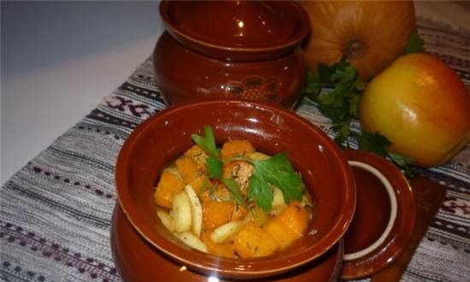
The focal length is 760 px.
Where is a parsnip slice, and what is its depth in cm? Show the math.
Pixel: (195, 211)
Opposite edges: (190, 185), (199, 237)
Apparent size = √((199 − 190)² + (237 − 185)²) = 53 px
Physical size ≈ 2.7 cm
Depth = focal length × physical size / apparent size = 760 × 2.7 / 53 = 38.7 cm
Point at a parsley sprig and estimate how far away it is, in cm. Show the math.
Pixel: (345, 104)
Opposite edges: (328, 65), (408, 176)
Apparent size = √((408 − 328)² + (176 − 65)²) = 137 px
Physical size ≈ 10.4 cm
Depth = focal length × physical size / apparent size = 760 × 10.4 / 137 = 57.7 cm
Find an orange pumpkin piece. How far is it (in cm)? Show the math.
Pixel: (288, 225)
Opposite edges: (274, 239), (304, 208)
Apparent size = √((304 − 274)² + (239 − 208)²) = 43 px
Physical size ≈ 2.2 cm
Depth = focal length × physical size / apparent size = 760 × 2.2 / 43 = 38.9 cm
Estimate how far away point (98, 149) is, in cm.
52.9
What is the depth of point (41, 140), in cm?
54.0
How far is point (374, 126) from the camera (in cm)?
55.4
